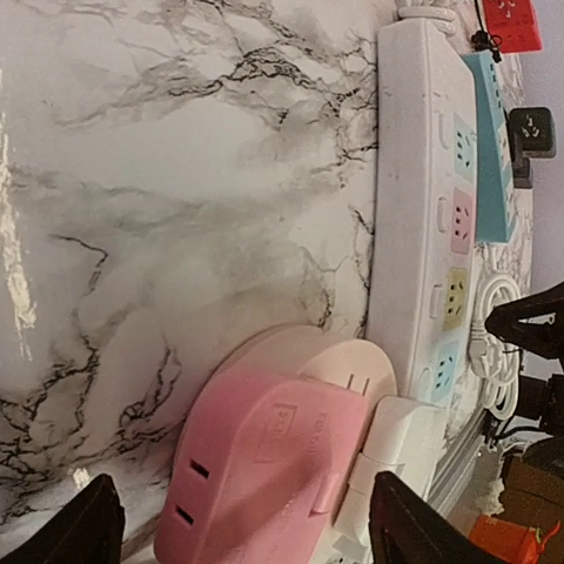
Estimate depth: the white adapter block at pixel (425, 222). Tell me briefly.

The depth is 6.3 inches.

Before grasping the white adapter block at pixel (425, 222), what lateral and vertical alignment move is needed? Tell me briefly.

That's 3.1 inches right and 1.9 inches up.

